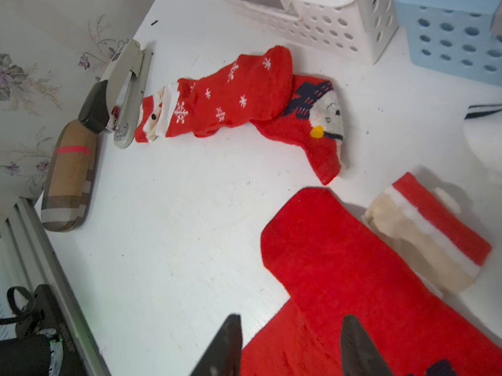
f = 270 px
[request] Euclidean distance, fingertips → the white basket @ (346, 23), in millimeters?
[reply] ~199 mm
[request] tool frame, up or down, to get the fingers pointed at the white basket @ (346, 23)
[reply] up
